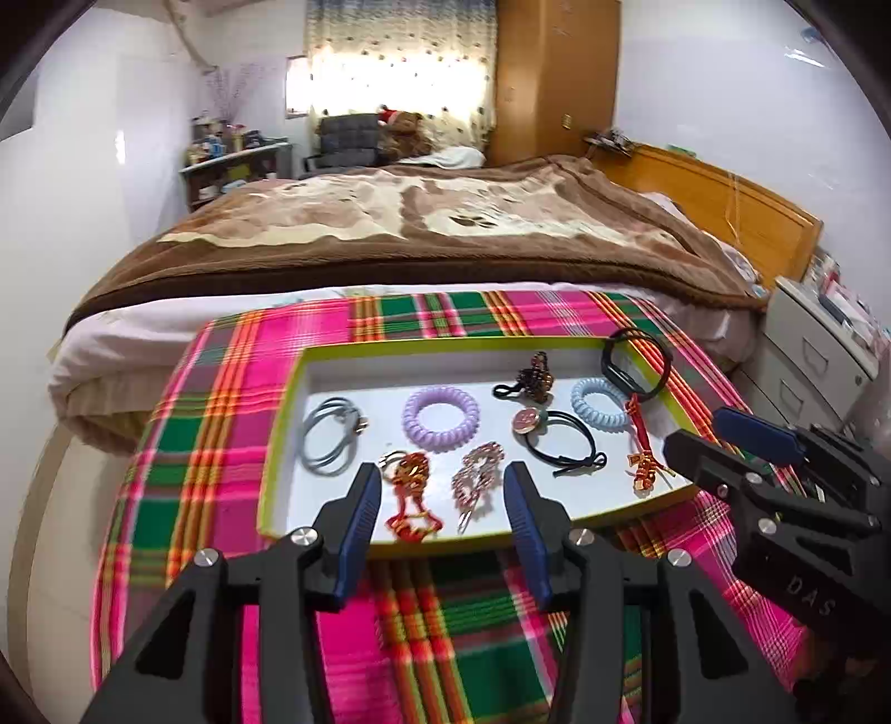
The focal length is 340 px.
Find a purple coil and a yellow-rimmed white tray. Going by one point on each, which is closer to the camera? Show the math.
Purple coil: pixel (459, 436), depth ≈ 22.0 cm
Yellow-rimmed white tray: pixel (378, 375), depth ≈ 26.0 cm
Depths: 22.0 < 26.0
Closer to the camera: purple coil
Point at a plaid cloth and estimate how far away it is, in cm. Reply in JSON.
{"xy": [437, 639], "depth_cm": 13.1}
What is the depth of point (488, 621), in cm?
13.8
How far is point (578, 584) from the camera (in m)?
0.06
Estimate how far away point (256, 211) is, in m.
0.80
